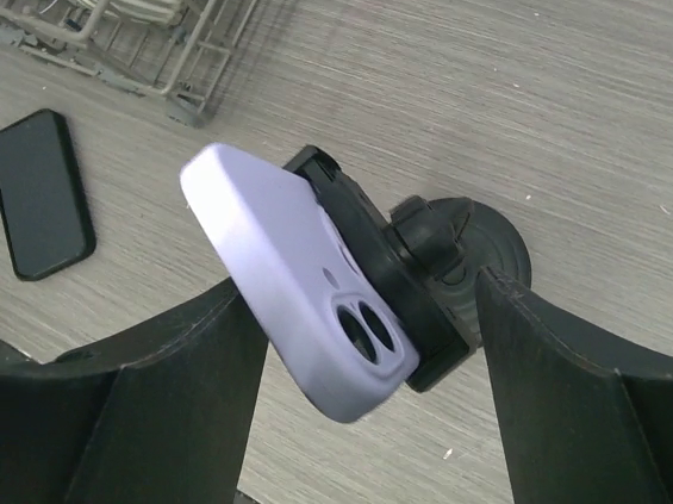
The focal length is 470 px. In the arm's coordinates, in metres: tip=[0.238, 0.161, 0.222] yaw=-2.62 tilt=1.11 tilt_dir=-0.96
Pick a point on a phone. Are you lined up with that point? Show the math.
Phone: pixel (43, 200)
Where the gripper would land, going straight down: (374, 273)
Offset right in the picture ≈ -0.338 m
Offset up in the picture ≈ 0.090 m
Picture right, in the arm's axes = (cos(yaw), sin(yaw)) = (cos(-2.62), sin(-2.62)) = (-0.867, -0.498)
Picture up, in the arm's axes = (-sin(yaw), cos(yaw)) = (0.498, -0.867)
Move = offset right × picture right + offset up × picture up = -0.338 × (-0.867, -0.498) + 0.090 × (0.498, -0.867) = (0.338, 0.090) m
New position = tip + move = (0.238, 0.161) + (0.338, 0.090) = (0.576, 0.251) m
Length of the move = √(0.338² + 0.090²) = 0.350 m
Lined up (within 0.02 m)? 0.350 ≥ 0.02, so no
